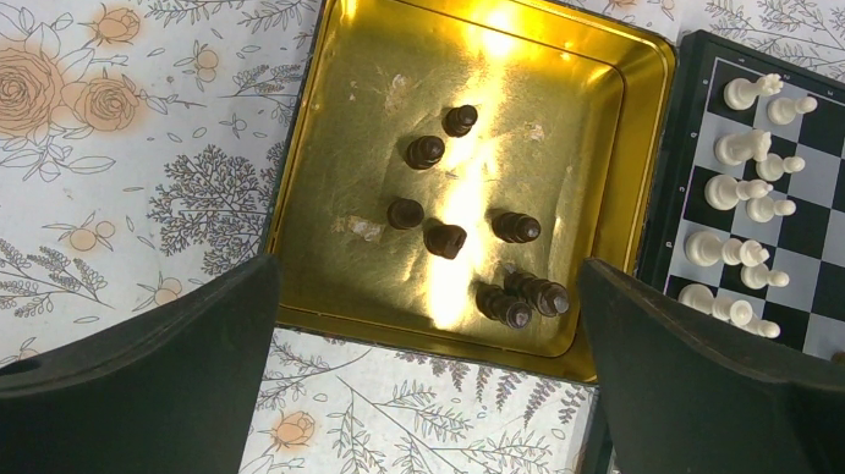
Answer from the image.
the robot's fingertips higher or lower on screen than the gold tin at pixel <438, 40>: lower
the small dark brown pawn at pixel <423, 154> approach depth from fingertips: 10.6 centimeters
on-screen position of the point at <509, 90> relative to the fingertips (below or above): above
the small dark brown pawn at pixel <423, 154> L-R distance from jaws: 0.6 centimeters to the left
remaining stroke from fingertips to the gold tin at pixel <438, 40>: 16.4 centimeters
